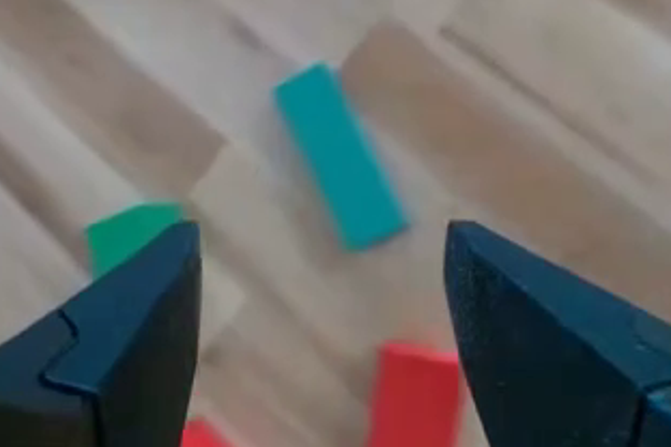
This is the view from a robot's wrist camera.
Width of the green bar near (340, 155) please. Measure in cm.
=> The span of the green bar near (340, 155) from edge to edge is 2.5 cm.
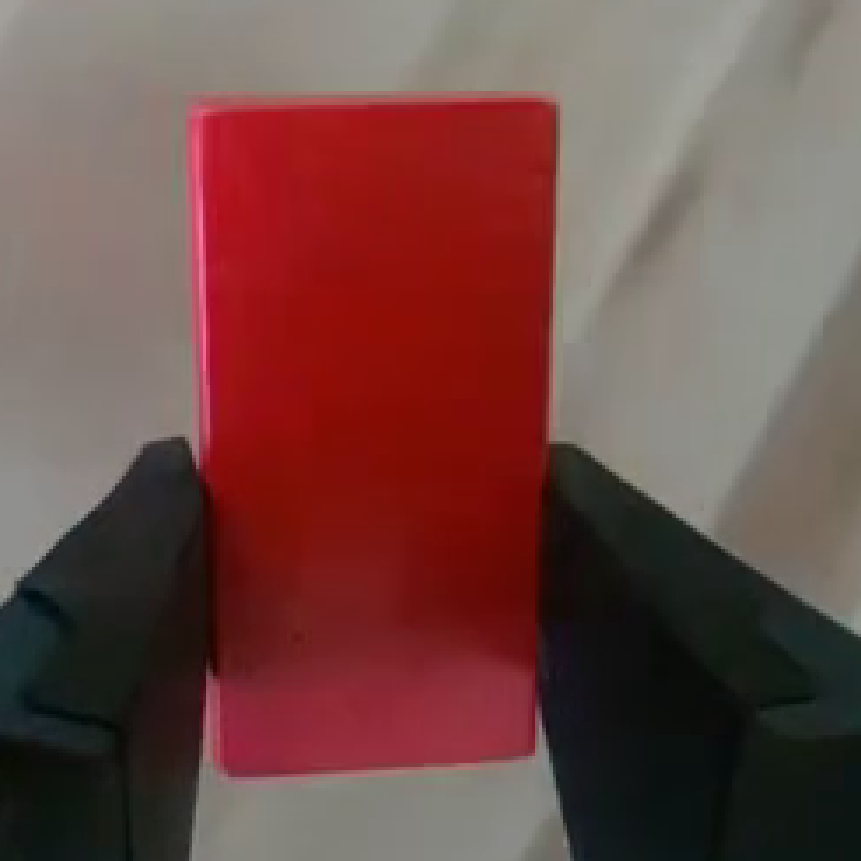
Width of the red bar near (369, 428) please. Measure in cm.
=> The span of the red bar near (369, 428) from edge to edge is 2.9 cm.
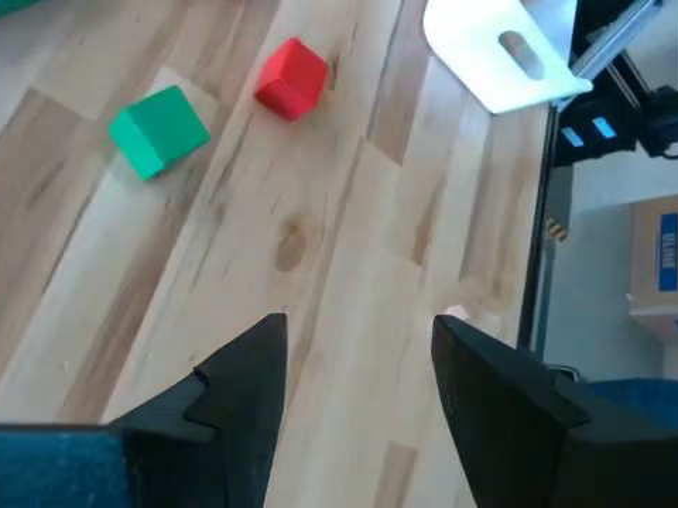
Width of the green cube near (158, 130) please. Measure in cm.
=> The span of the green cube near (158, 130) from edge to edge is 4.1 cm.
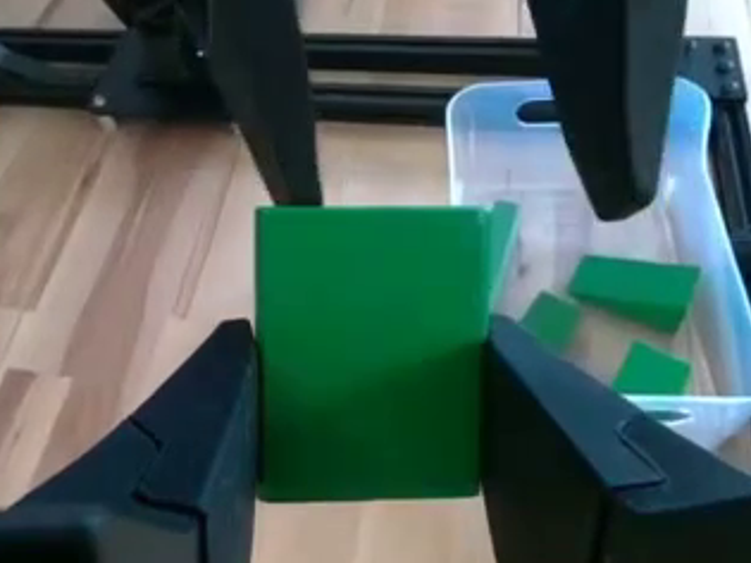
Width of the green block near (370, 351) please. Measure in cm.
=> The span of the green block near (370, 351) from edge to edge is 2.7 cm.
